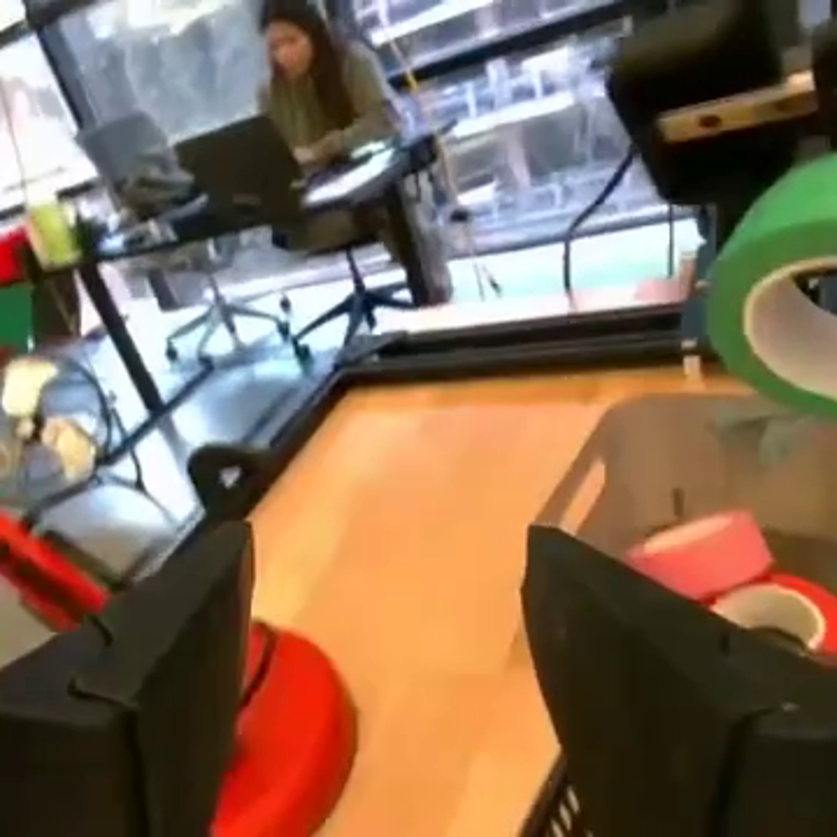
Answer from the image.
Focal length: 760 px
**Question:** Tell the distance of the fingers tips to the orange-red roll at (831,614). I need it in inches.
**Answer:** 12

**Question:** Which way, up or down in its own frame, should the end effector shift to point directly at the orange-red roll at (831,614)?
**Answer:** down

